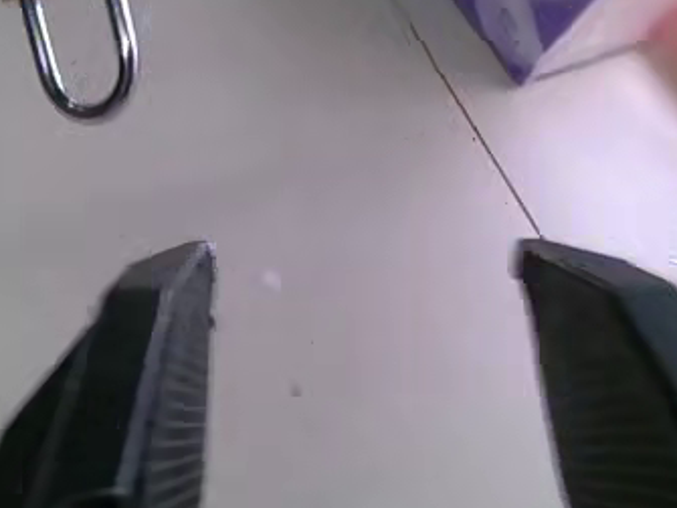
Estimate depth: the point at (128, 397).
Approx. 6.6 centimetres

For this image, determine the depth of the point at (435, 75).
Approx. 29.0 centimetres

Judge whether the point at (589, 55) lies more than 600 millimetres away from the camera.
No

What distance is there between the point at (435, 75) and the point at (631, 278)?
Approx. 22.0 centimetres

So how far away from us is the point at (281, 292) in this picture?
Approx. 22.1 centimetres

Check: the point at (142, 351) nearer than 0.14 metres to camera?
Yes

